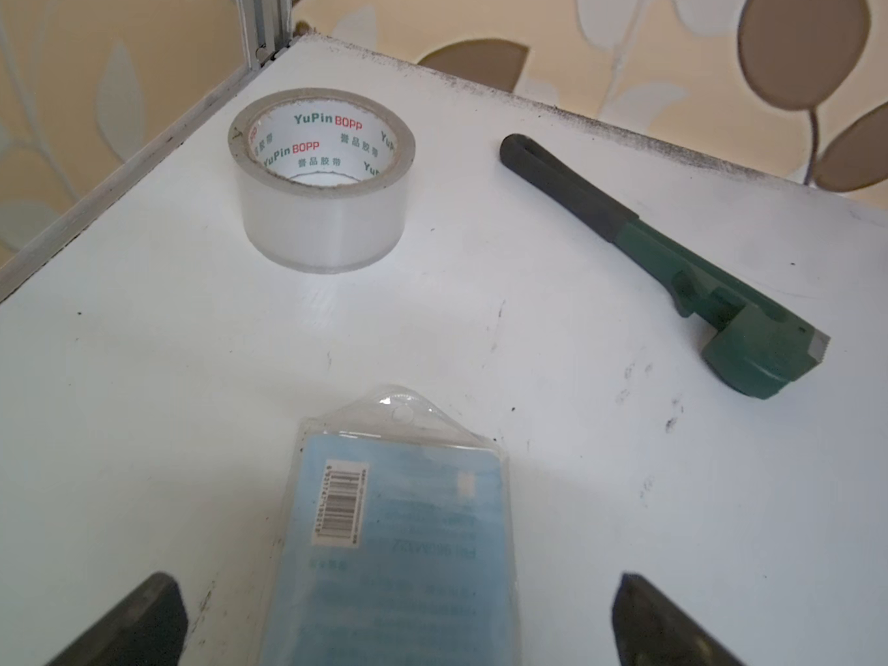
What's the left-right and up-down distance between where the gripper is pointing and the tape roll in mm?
46 mm left / 69 mm up.
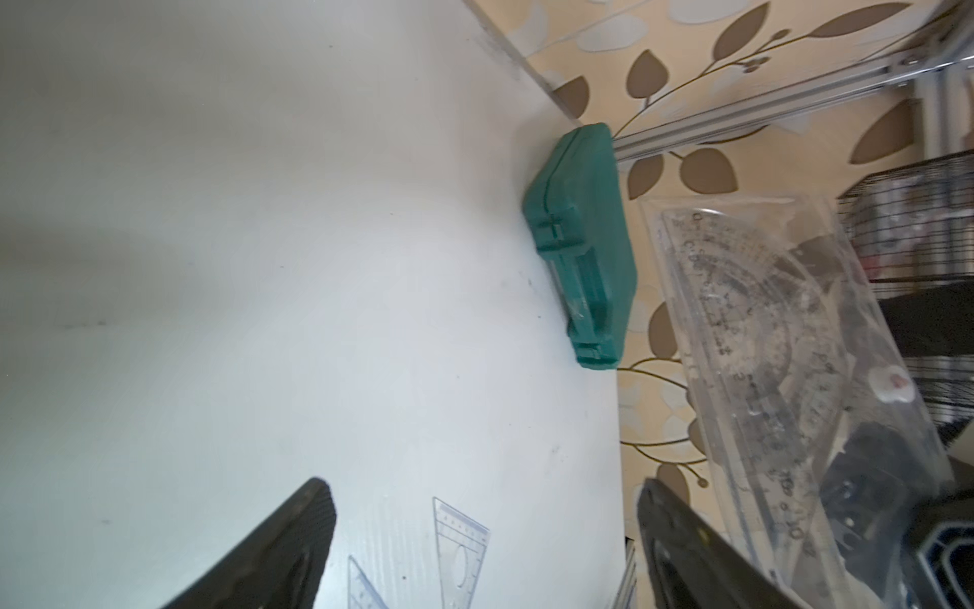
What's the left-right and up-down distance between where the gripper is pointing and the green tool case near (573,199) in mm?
82 mm right / 26 mm up.
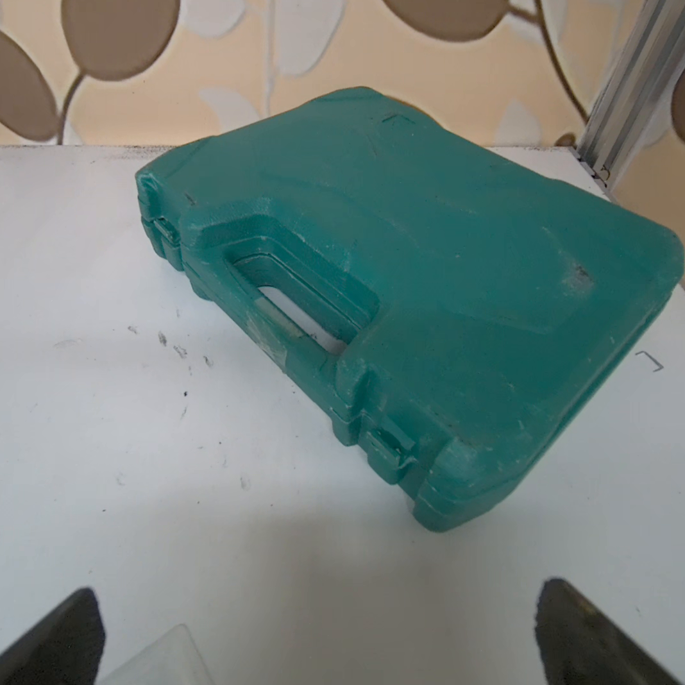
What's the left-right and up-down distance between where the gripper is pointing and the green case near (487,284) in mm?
75 mm right / 35 mm up.
